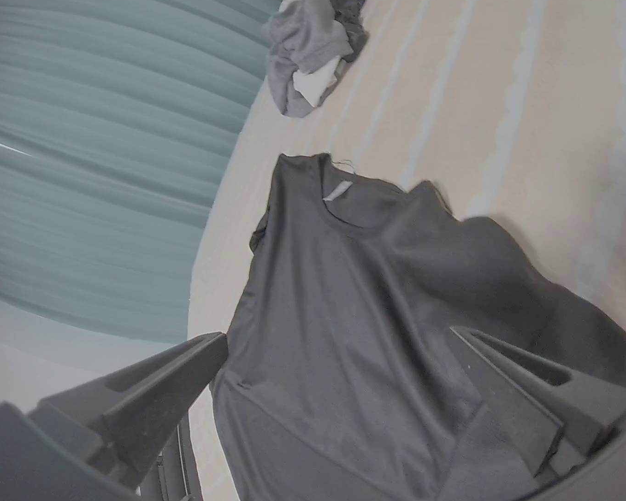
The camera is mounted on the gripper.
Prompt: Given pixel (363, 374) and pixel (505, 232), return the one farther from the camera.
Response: pixel (363, 374)

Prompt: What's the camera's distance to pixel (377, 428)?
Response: 163 mm

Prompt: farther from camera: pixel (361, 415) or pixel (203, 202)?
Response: pixel (203, 202)

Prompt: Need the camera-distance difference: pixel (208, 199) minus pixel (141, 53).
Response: 736 mm

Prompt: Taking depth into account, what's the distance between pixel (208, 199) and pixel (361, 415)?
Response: 1801 mm

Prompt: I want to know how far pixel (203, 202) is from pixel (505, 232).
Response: 1877 mm

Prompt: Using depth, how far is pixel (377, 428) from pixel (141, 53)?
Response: 1877 mm

